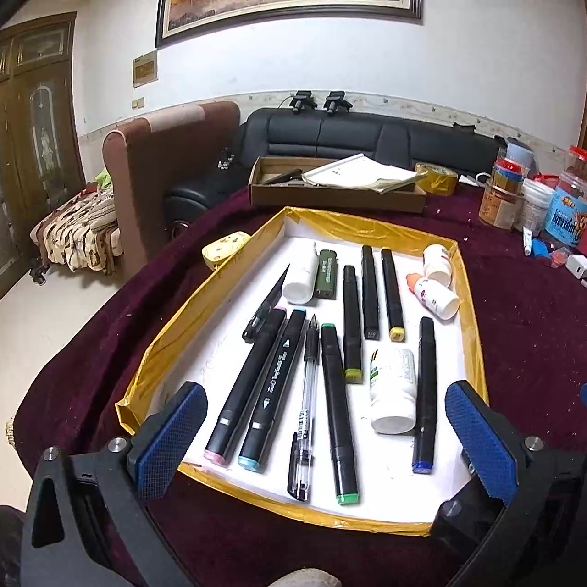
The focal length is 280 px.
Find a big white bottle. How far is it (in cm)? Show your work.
Location: (392, 390)
Opposite edges: (369, 389), (417, 389)
Size in pixels = 417 - 369 = 48 px
Actual size ≈ 3.2 cm
Distance from the camera = focal length × actual size / size in pixels = 280 × 3.2 / 48 = 18.7 cm
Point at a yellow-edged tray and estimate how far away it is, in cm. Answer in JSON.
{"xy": [370, 224], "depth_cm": 34.7}
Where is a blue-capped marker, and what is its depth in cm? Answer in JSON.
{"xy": [426, 394], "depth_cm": 19.4}
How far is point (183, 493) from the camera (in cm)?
13.4
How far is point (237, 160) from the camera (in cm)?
149.8
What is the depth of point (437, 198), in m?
0.56
